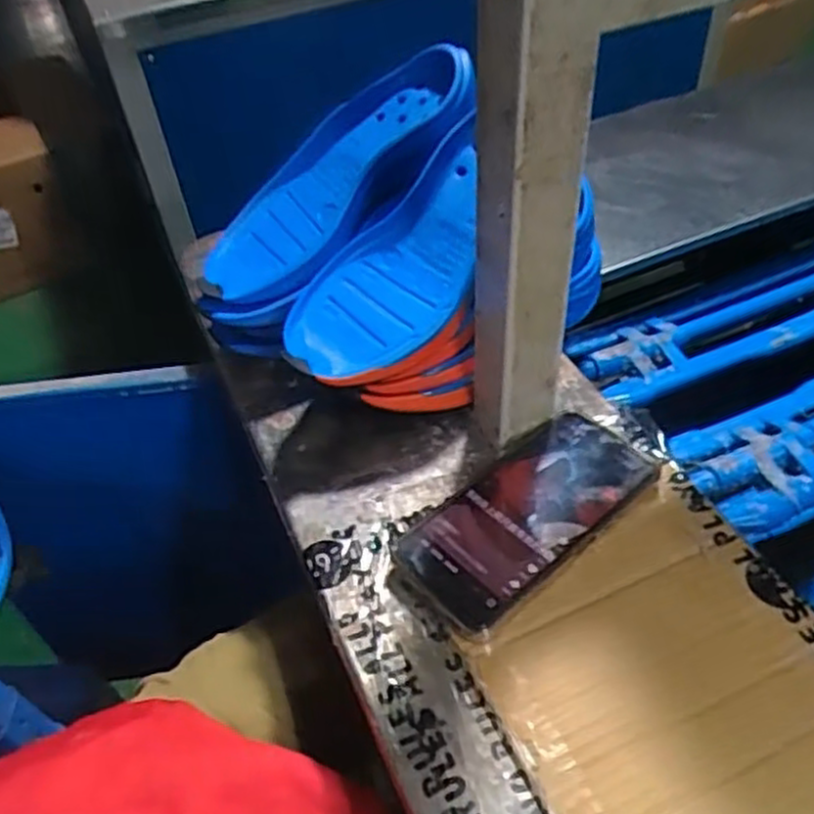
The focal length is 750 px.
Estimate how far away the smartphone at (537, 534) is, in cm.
45.1
